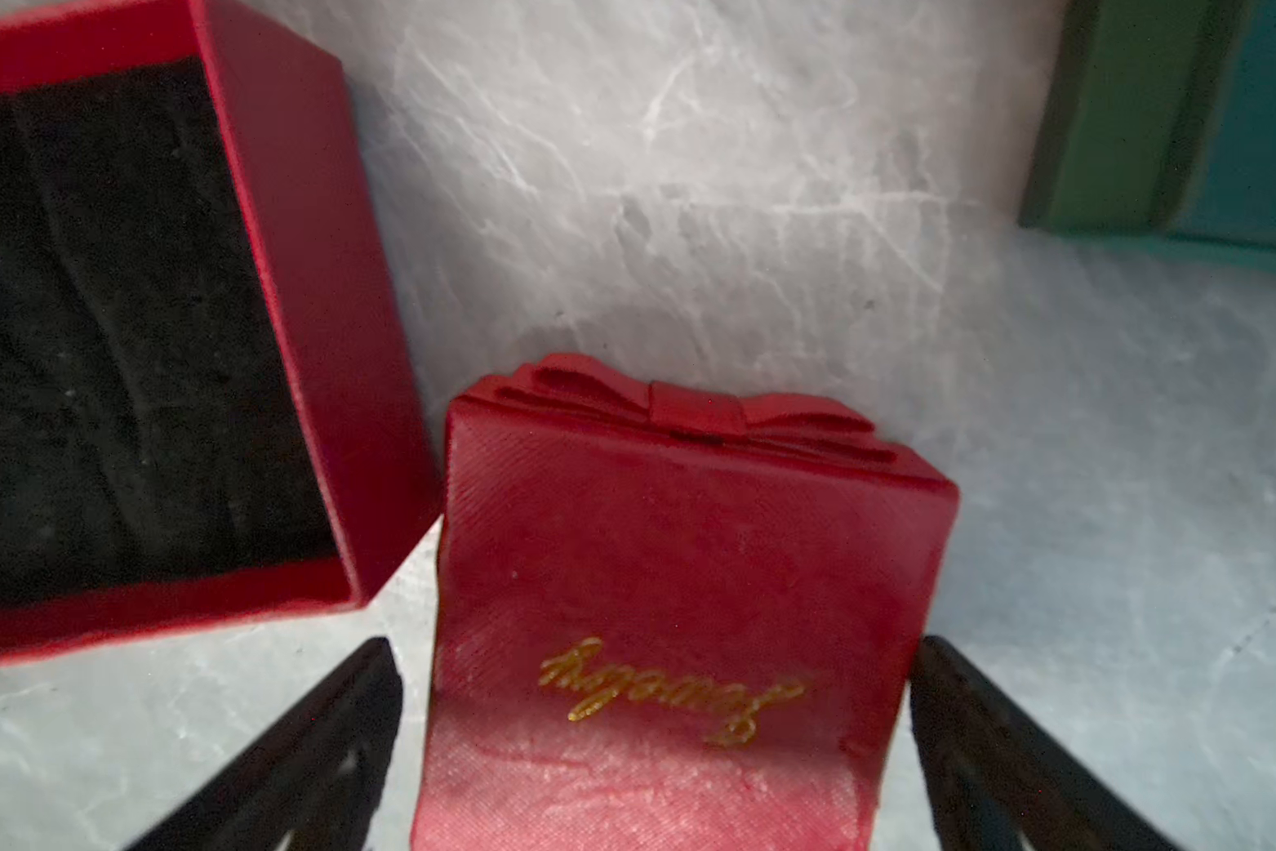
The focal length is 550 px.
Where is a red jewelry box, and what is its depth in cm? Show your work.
Location: (694, 547)
Endpoints: (440, 600), (917, 640)
Span in pixels = sqrt((917 - 440)^2 + (640 - 600)^2) = 479 px
Actual span: about 7.8 cm
Distance from the camera = focal length * actual span / span in pixels = 550 * 7.8 / 479 = 9.0 cm
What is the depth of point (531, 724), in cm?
9.1
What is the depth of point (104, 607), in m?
0.09
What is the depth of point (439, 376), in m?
0.11
